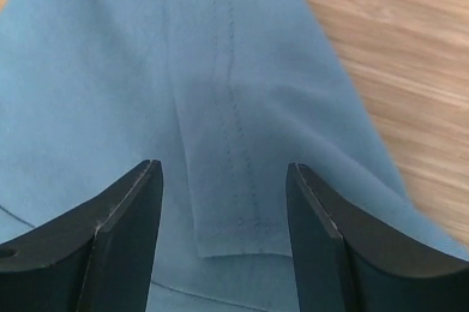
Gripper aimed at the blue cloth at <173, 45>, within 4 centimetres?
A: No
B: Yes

B: Yes

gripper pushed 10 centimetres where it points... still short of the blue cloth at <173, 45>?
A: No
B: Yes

A: No

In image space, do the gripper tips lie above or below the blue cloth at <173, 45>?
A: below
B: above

A: below

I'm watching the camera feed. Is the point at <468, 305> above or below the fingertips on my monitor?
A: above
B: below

B: below

